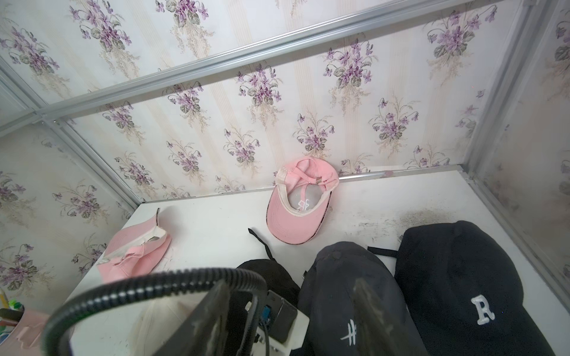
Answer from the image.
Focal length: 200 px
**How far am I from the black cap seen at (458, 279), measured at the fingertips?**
0.349 meters

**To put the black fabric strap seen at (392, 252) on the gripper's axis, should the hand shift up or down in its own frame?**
down

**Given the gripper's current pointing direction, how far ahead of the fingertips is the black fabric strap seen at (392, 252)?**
0.264 meters

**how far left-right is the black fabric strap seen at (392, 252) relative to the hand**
right by 0.231 meters

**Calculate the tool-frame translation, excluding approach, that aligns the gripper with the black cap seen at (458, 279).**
right by 0.260 meters and down by 0.180 meters

